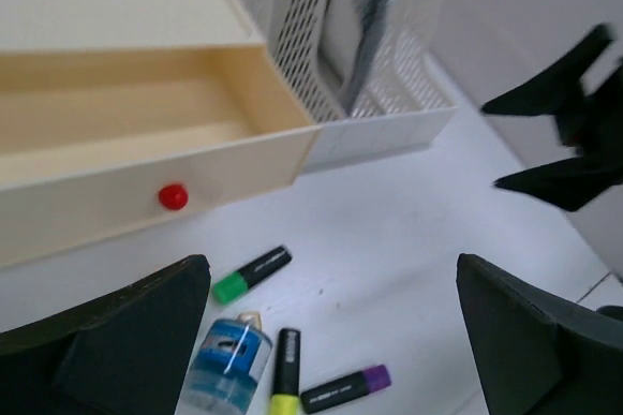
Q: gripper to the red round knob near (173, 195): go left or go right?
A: Left.
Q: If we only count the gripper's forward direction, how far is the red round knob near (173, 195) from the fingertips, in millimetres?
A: 105 millimetres.
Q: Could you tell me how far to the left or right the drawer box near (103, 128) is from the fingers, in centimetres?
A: Left: 18.5 centimetres.
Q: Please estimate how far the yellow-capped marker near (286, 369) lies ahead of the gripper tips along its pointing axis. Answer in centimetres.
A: 7.0 centimetres.
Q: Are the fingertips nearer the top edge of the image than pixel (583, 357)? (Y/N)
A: Y.
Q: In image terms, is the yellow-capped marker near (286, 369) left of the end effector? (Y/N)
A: Y.
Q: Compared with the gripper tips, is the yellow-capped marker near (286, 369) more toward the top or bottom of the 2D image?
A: Bottom.
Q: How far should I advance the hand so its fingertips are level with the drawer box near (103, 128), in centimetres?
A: 18.0 centimetres.
